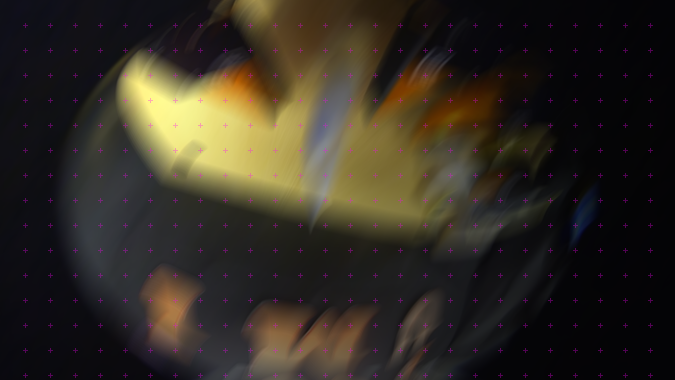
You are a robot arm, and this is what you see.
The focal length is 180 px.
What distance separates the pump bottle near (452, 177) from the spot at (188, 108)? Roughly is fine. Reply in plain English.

From the pump bottle near (452, 177) to the spot at (188, 108) it is 390mm.

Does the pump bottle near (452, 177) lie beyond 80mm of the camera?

Yes.

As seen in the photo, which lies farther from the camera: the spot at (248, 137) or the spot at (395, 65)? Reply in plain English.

When the spot at (248, 137) and the spot at (395, 65) are compared by camera distance, the farther is the spot at (248, 137).

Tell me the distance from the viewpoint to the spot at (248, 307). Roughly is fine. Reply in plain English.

The spot at (248, 307) lies at roughly 316mm from the camera.

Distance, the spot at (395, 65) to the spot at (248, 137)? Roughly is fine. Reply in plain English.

The 3D distance between the spot at (395, 65) and the spot at (248, 137) comes to 282mm.

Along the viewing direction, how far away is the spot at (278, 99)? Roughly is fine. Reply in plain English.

Relative to the camera, the spot at (278, 99) sits at a depth of 130mm.

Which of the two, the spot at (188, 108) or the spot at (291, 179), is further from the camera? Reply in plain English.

In this photo, of the spot at (188, 108) and the spot at (291, 179), the more distant one is the spot at (291, 179).

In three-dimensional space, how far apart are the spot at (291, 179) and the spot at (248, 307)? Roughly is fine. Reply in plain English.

Straight-line distance, the spot at (291, 179) to the spot at (248, 307): 397mm.

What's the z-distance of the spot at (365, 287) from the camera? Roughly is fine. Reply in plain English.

Seen from the camera, the spot at (365, 287) lies at a depth of 485mm.

